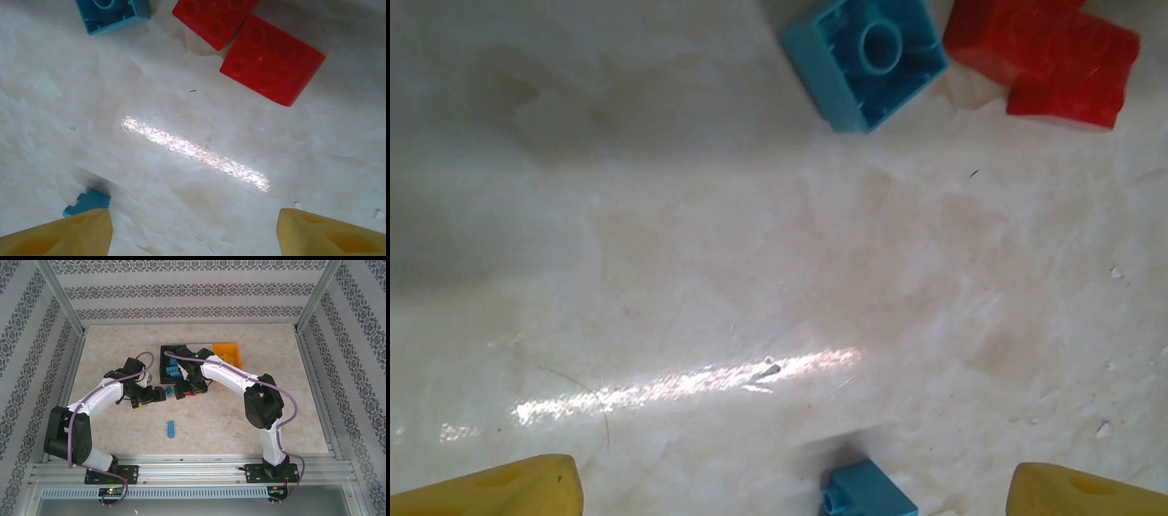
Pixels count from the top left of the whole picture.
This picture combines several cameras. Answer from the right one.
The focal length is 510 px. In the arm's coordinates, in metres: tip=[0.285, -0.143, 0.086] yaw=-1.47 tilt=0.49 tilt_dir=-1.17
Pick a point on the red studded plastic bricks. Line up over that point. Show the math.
Red studded plastic bricks: at (1044, 47)
Going straight down, the gripper lands at: (686, 346)
Offset right in the image ≈ 0.110 m
Offset up in the image ≈ 0.088 m
Image right, in the arm's axes = (cos(yaw), sin(yaw)) = (cos(-1.47), sin(-1.47)) = (0.101, -0.995)
Image up, in the arm's axes = (-sin(yaw), cos(yaw)) = (0.995, 0.101)
Move = offset right × image right + offset up × image up = 0.110 × (0.101, -0.995) + 0.088 × (0.995, 0.101) = (0.099, -0.101) m
Target = tip + move = (0.285, -0.143) + (0.099, -0.101) = (0.384, -0.244) m
Length of the move = √(0.099² + (-0.101)²) = 0.141 m
Already lined up (within 0.02 m)? 0.141 ≥ 0.02, so no
